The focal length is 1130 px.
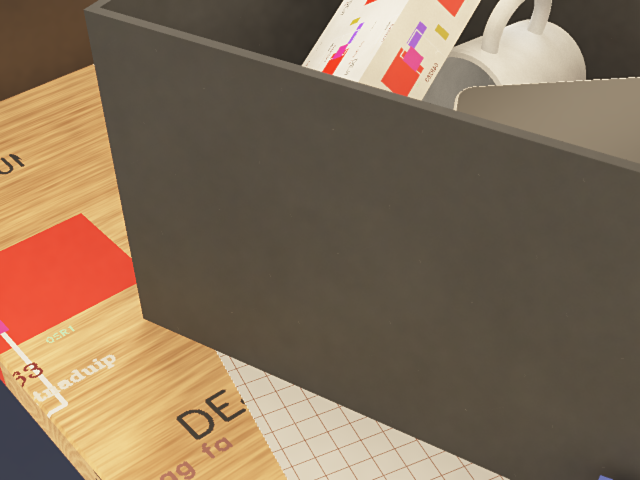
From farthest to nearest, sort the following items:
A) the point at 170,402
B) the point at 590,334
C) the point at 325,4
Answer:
1. the point at 325,4
2. the point at 170,402
3. the point at 590,334

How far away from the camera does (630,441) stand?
1.800 ft

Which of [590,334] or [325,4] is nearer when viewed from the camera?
[590,334]

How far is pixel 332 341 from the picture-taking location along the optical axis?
0.634 m

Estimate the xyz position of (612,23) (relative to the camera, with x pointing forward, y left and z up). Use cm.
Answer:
(71.6, -18.5, 13.7)

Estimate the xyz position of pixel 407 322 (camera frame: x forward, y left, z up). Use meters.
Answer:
(0.590, -0.046, -0.043)

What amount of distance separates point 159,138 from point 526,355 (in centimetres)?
22.8

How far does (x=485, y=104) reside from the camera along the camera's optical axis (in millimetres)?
603

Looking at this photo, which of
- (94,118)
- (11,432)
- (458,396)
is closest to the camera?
(458,396)

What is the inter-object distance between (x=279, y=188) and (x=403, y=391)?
0.134 meters

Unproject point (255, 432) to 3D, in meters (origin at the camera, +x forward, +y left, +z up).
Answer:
(0.652, 0.037, -0.111)

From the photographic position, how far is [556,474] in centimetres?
59.3

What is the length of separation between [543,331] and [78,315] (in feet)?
1.079

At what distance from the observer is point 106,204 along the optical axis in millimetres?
829

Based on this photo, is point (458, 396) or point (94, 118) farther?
point (94, 118)

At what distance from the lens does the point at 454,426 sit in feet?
2.023

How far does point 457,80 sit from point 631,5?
0.388ft

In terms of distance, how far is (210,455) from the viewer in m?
0.640

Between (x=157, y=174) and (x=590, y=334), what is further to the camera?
(x=157, y=174)

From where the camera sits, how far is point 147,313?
72.4 cm

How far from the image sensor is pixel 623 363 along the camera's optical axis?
523mm

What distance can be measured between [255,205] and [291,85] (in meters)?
0.088

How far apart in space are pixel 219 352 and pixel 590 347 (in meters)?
0.257
